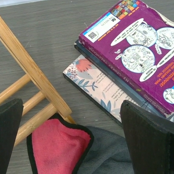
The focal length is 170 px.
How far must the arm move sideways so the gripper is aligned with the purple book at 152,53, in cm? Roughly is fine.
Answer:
Right: 13 centimeters
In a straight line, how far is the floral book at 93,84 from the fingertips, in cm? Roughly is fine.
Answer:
16 centimeters
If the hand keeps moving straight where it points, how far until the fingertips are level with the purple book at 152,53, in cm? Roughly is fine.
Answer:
13 centimeters
